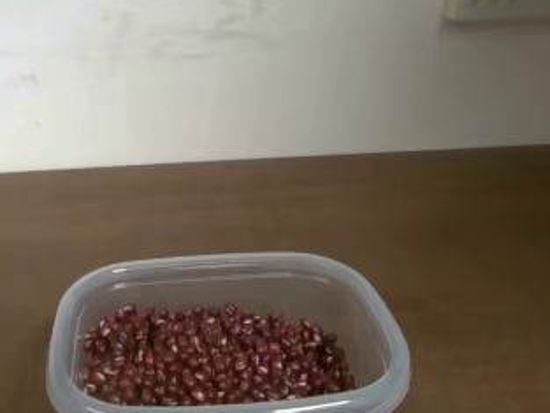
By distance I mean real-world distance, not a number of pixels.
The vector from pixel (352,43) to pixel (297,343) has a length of 39.4 centimetres.
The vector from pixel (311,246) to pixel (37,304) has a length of 22.3 centimetres.
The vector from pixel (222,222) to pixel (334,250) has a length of 10.1 centimetres.
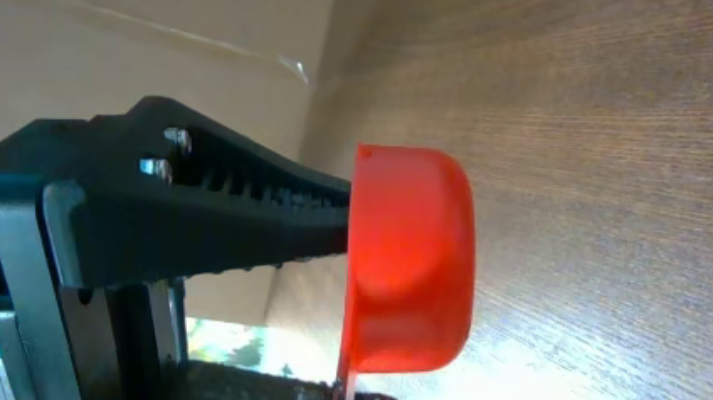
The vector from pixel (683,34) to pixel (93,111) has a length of 71.9 centimetres.
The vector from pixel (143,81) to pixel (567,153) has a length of 63.6 centimetres.
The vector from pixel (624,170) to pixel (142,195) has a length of 23.3 centimetres.
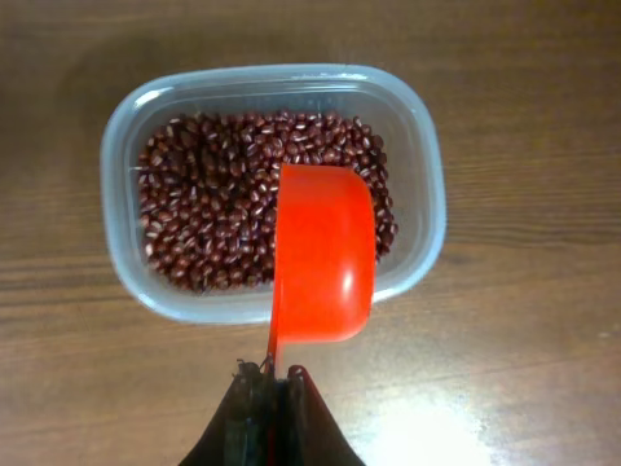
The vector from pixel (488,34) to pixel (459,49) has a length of 2.6 centimetres.
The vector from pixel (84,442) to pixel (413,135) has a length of 25.7 centimetres.
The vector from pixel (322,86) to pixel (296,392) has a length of 16.8 centimetres.
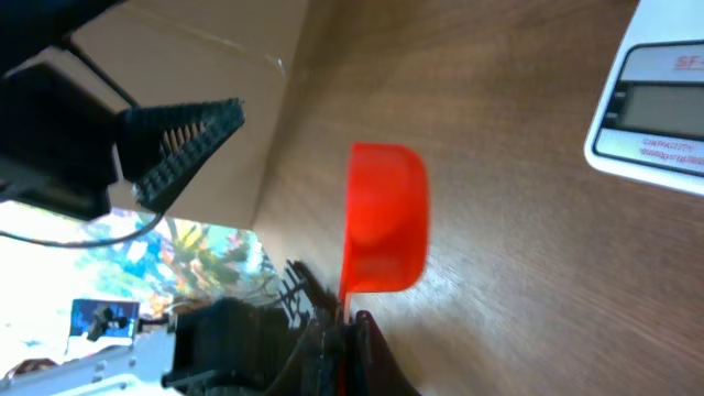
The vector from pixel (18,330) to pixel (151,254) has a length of 78.5 centimetres.
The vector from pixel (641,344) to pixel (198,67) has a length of 82.4 centimetres.
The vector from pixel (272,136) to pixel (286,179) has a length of 20.2 centimetres.
